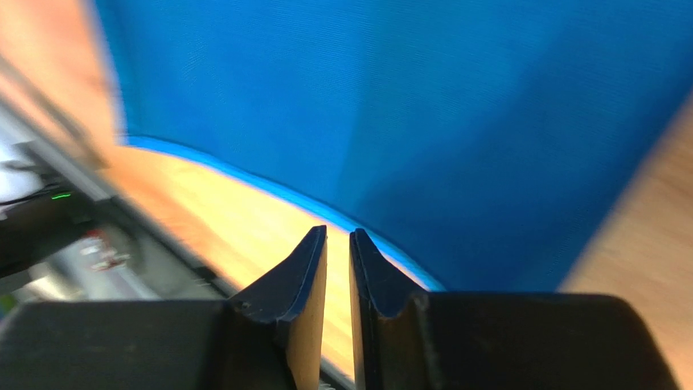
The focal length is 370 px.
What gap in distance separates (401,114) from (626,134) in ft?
0.211

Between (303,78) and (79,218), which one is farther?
(79,218)

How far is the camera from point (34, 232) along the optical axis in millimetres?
354

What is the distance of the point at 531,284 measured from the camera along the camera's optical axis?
0.135m

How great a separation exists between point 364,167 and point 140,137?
18.1 cm

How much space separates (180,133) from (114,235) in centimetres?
23.5

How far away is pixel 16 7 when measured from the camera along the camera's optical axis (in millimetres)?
256

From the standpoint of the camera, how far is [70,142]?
1.116ft

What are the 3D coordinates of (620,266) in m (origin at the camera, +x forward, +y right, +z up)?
(0.118, 0.087, -0.023)

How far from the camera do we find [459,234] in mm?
141

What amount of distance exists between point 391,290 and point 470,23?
0.077 metres

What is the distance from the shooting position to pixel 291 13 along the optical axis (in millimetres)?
134

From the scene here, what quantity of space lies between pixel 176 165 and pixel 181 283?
0.546ft

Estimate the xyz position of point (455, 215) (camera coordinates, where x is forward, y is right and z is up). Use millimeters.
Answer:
(138, 40, -8)

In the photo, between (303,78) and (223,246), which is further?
(223,246)

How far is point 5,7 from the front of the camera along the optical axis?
267 millimetres

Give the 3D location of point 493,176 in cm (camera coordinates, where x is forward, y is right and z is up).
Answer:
(12.2, 4.8, 0.6)

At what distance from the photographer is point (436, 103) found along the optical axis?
12.0 centimetres

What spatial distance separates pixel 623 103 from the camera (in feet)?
0.307

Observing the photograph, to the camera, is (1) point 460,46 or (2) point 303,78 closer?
(1) point 460,46

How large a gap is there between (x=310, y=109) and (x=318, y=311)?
0.082 meters

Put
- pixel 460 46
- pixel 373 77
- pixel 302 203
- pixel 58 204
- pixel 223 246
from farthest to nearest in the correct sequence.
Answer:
pixel 58 204 → pixel 223 246 → pixel 302 203 → pixel 373 77 → pixel 460 46

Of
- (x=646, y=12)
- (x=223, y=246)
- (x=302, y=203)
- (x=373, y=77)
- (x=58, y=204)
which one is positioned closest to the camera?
(x=646, y=12)
